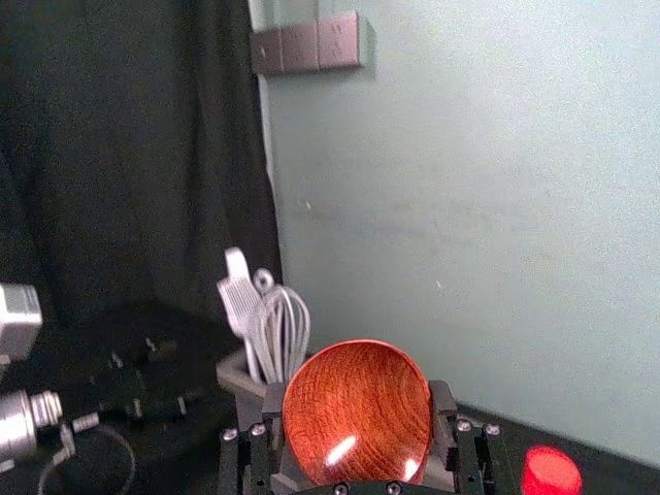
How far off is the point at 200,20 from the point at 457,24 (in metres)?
0.50

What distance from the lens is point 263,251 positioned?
994 mm

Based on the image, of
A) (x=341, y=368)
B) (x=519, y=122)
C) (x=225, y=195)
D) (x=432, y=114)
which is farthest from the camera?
(x=225, y=195)

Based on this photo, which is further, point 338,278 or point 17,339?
point 338,278

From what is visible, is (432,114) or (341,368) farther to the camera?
(432,114)

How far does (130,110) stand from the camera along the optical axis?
2.542 ft

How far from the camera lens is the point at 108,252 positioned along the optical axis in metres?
0.82

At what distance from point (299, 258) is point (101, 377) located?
630 mm

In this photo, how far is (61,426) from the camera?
37.7cm

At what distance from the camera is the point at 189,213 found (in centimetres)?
90.5

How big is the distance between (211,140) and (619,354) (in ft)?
2.93

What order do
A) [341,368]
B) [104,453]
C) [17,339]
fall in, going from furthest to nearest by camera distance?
[104,453], [17,339], [341,368]

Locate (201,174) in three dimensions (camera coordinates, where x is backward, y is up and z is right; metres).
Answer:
(-0.901, 0.164, -0.283)

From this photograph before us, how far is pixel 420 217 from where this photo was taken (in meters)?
0.82

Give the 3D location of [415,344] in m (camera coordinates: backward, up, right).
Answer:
(-0.917, -0.219, 0.194)

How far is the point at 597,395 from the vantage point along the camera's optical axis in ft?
2.44

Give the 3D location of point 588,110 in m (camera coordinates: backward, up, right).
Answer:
(-0.630, 0.216, 0.406)

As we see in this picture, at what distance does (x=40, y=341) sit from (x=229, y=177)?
1.608ft

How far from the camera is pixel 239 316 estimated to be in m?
0.34

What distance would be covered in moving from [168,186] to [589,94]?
78.7 cm

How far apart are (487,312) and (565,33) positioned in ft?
1.64

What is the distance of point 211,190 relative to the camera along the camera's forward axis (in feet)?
3.02

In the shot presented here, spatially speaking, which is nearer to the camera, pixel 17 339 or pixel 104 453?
pixel 17 339
